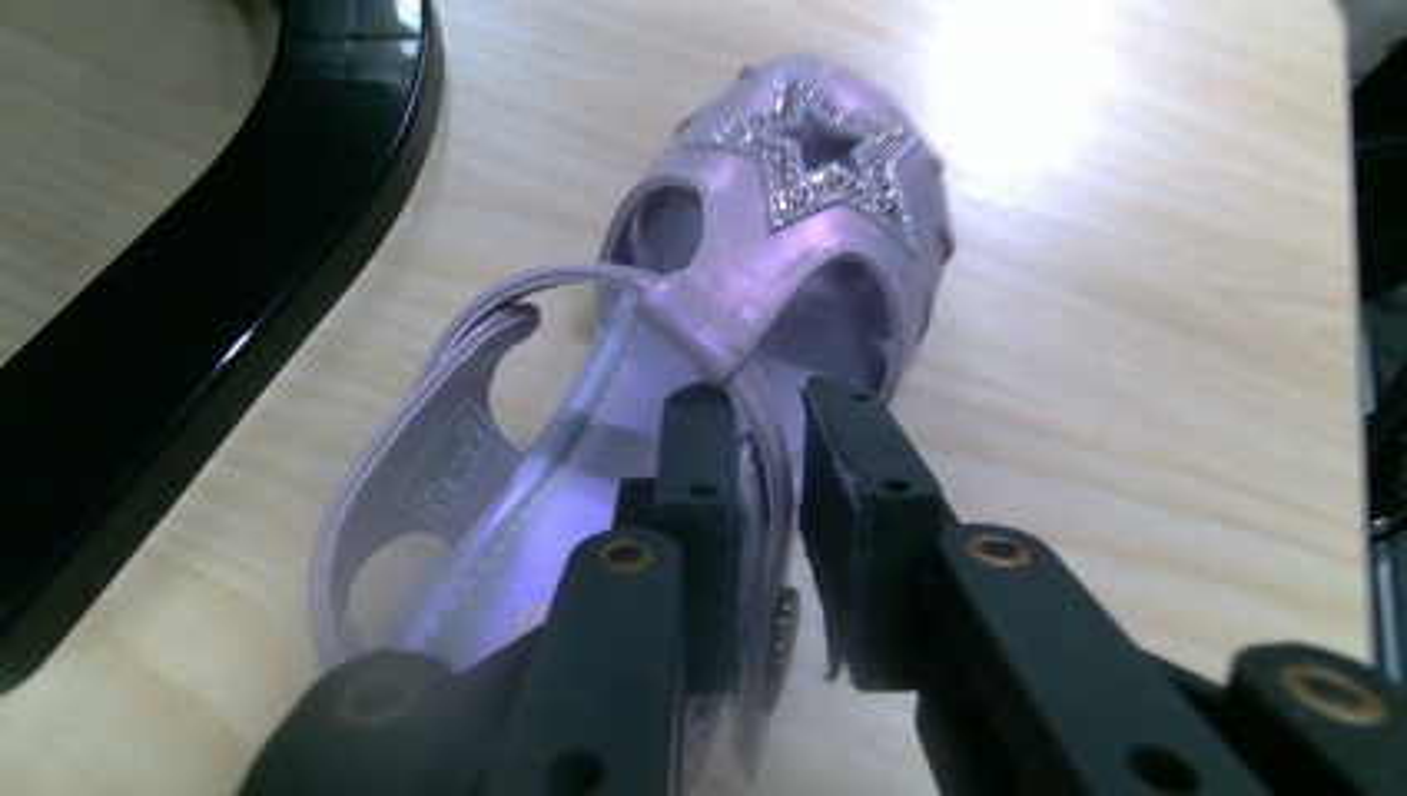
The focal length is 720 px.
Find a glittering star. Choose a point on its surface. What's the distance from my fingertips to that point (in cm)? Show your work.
Where the fingertips would meet: at (759, 439), depth ≈ 11.2 cm
Glittering star: at (827, 150), depth ≈ 12.1 cm
Forward = object depth − fingertip depth = 12.1 − 11.2 = 0.9 cm
Right of the fingertips ≈ 1.2 cm
Down from the fingertips ≈ -4.8 cm
Straight-line distance = √(forward² + right² + down²) = √(0.9² + 1.2² + (-4.8)²) = 5.0 cm
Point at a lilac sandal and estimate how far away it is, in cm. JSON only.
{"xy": [778, 250], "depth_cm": 10.4}
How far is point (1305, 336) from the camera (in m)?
0.191
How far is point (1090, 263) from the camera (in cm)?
19.4
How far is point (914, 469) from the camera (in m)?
0.080
